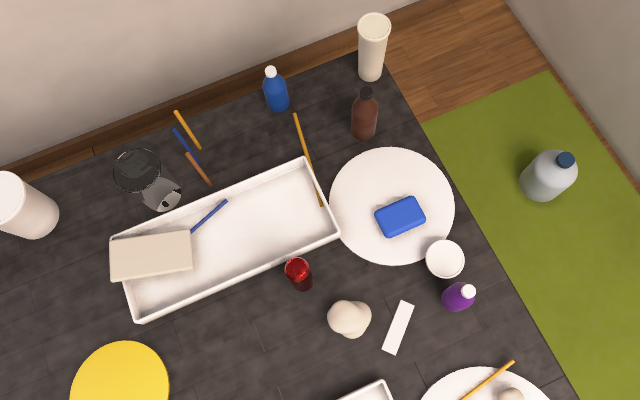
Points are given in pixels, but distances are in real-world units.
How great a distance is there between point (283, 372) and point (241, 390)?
117 mm

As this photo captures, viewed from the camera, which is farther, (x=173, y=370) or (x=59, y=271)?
(x=59, y=271)

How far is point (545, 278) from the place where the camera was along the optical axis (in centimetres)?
197.7

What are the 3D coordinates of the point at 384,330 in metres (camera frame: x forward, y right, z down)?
(1.234, 0.171, 0.346)

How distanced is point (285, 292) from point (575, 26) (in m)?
1.791

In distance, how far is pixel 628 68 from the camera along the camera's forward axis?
1896mm

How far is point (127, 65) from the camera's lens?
6.419 feet

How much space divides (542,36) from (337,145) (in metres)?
1.513

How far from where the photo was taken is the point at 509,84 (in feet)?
7.533

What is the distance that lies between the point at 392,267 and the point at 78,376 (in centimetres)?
88.3

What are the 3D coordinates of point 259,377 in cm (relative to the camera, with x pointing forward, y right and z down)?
(121.0, -15.8, 46.2)

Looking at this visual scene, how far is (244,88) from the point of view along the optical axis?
235.9 cm

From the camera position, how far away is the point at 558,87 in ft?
7.455

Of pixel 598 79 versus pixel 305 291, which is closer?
pixel 305 291

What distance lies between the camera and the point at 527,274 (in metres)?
1.986

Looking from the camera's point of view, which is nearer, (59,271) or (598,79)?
(59,271)

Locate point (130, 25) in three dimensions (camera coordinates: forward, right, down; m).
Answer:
(1.783, -0.727, -0.669)

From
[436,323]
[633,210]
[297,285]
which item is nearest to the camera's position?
[297,285]

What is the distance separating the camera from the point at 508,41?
2.378 metres

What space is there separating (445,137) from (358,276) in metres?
1.168

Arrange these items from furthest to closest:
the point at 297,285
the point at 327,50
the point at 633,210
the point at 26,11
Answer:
the point at 327,50 > the point at 633,210 > the point at 26,11 > the point at 297,285

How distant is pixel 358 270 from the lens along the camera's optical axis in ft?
4.228

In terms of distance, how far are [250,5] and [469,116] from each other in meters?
1.133
